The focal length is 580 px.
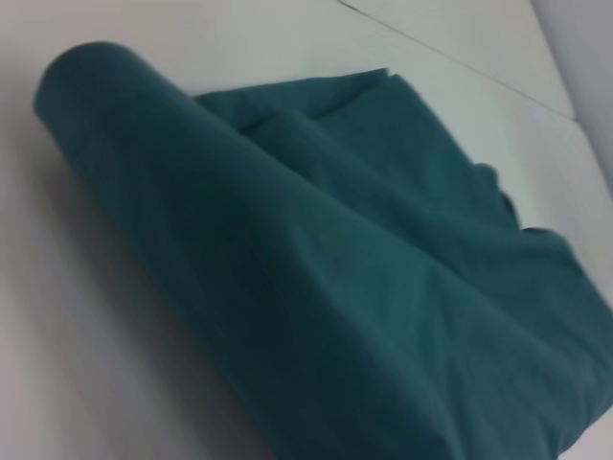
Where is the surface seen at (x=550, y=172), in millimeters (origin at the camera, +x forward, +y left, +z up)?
(571, -242, 59)

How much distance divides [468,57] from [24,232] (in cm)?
44.8

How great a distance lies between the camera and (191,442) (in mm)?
192

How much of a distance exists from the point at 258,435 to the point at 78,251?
0.091 meters

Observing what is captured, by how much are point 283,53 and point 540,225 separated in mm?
290

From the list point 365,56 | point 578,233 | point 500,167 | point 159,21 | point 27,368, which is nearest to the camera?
point 27,368

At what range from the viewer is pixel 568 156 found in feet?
2.092

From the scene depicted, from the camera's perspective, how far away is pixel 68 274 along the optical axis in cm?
18.5

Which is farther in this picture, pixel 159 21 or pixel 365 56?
pixel 365 56

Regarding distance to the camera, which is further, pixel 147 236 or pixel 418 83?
pixel 418 83

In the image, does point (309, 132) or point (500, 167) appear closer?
point (309, 132)

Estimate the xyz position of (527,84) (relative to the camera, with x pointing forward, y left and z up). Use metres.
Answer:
(0.627, -0.242, 0.159)

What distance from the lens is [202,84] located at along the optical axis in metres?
0.265

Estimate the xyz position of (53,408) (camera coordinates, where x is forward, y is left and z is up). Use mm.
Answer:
(167, 70, -50)

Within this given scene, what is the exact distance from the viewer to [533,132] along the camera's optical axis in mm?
580

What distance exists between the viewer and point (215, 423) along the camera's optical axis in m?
0.202

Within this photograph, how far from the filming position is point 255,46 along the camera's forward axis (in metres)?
0.305

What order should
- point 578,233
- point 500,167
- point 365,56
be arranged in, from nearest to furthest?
point 365,56
point 500,167
point 578,233

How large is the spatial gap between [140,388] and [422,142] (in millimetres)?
248

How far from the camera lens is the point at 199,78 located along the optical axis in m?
0.265

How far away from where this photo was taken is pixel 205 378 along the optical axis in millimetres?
205
